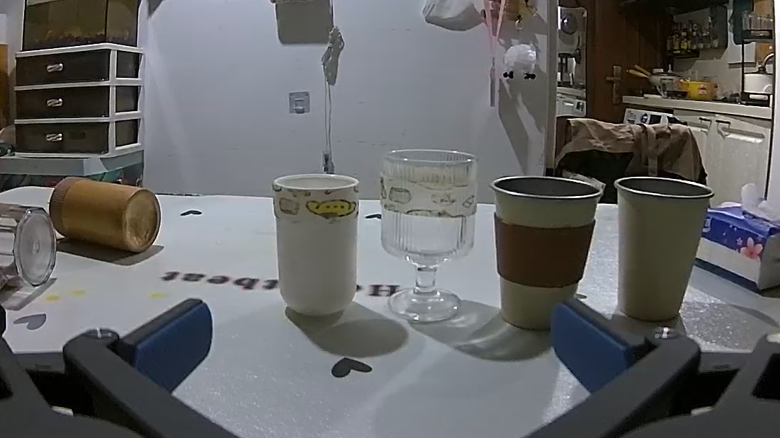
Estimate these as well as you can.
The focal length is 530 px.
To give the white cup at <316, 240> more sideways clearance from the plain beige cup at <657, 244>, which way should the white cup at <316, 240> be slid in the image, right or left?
left
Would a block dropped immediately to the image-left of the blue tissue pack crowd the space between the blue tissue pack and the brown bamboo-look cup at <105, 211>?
yes
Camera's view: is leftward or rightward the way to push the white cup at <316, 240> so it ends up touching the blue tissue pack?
rightward
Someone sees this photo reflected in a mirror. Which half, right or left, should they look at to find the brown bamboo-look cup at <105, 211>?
right
